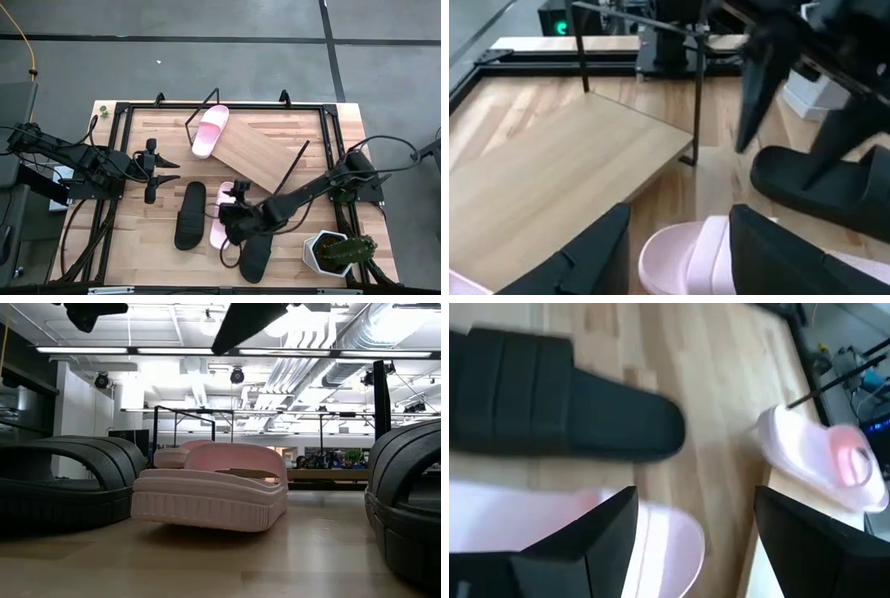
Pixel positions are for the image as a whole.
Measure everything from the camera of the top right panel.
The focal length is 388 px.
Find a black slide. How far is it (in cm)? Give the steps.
Pixel: (869, 188)
Endpoints: (854, 230), (884, 147)
Size in the image = sqrt((884 - 854)^2 + (230 - 147)^2) = 88 px
True size ≈ 10.0 cm
Depth = focal length * true size / size in the image = 388 * 10.0 / 88 = 44.1 cm
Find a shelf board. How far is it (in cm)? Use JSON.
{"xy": [541, 165], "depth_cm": 48.1}
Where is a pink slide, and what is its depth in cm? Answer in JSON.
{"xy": [714, 279], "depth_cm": 33.5}
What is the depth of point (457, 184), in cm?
45.9
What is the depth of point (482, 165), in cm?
48.7
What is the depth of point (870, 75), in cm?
25.0
